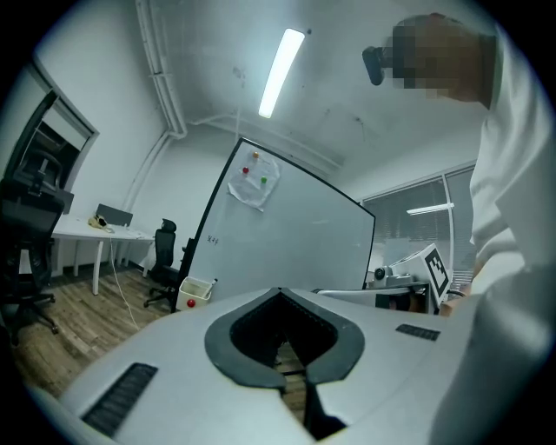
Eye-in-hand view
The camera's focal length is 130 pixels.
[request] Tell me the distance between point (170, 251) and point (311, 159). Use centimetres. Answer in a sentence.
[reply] Between point (170, 251) and point (311, 159), the distance is 330 centimeters.
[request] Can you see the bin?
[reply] Yes.
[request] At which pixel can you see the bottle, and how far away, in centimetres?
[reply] I can't see the bottle here.
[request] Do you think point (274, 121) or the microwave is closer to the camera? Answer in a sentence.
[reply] I don't see a microwave.
